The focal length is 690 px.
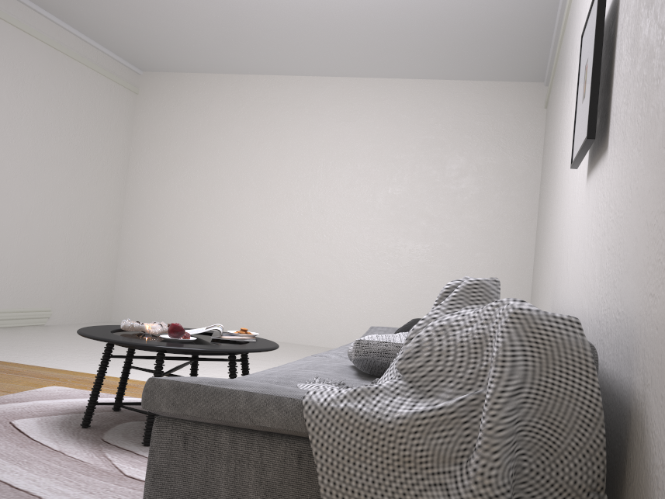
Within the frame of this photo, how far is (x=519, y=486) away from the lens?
1.51 meters

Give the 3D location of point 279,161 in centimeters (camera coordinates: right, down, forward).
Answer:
(-64, -106, 833)

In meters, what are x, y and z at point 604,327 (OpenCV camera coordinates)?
(0.81, 0.23, 2.02)

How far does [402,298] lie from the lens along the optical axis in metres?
7.87

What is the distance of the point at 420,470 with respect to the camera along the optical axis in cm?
154

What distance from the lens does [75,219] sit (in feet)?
25.7

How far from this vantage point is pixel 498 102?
775 centimetres

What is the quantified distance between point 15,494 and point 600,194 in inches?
85.5

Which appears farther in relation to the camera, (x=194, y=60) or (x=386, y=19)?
(x=194, y=60)

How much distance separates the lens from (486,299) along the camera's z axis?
181 centimetres

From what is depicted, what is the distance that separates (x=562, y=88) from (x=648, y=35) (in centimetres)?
355

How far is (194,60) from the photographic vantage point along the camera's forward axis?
322 inches

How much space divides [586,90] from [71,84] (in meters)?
6.43

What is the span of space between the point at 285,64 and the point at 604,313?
6493mm

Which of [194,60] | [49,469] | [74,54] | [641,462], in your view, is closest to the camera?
[641,462]

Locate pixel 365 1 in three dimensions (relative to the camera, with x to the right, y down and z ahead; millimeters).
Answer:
(281, -2146, 5929)

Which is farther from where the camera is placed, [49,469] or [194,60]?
[194,60]

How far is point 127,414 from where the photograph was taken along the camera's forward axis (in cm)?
346

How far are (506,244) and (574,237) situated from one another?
4529 millimetres

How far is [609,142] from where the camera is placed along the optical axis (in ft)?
7.42

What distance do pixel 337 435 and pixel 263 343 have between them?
1.80 m

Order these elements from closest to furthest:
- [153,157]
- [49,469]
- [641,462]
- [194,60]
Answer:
1. [641,462]
2. [49,469]
3. [194,60]
4. [153,157]

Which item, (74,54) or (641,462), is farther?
(74,54)
